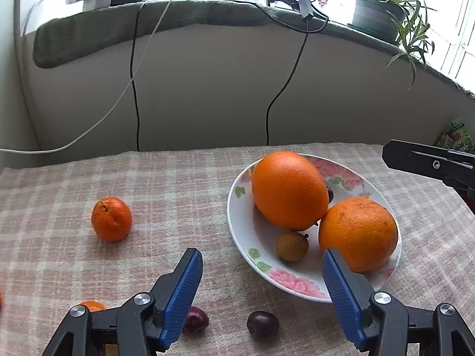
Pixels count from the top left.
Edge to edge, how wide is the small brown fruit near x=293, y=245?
28 millimetres

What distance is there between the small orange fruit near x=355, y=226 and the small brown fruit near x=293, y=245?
54 millimetres

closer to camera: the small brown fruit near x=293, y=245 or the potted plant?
the small brown fruit

